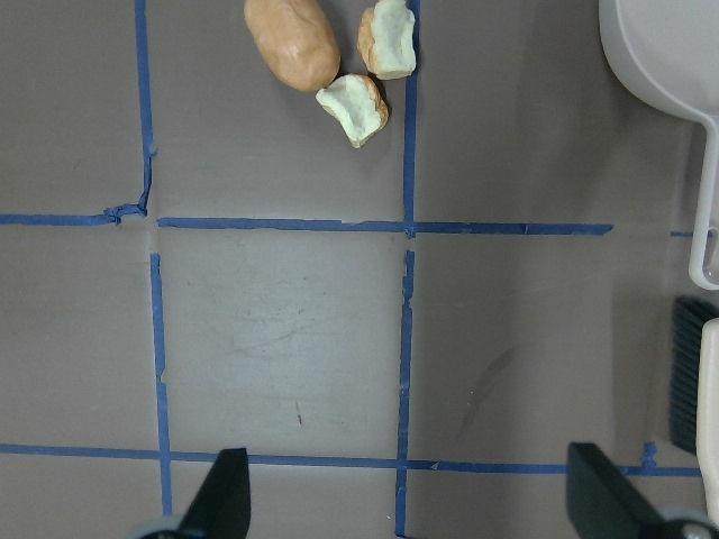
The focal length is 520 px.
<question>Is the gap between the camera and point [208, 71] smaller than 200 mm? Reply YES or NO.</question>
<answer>NO</answer>
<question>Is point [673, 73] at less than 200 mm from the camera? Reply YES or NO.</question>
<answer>NO</answer>
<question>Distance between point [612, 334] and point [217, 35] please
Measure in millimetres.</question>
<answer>452 mm</answer>
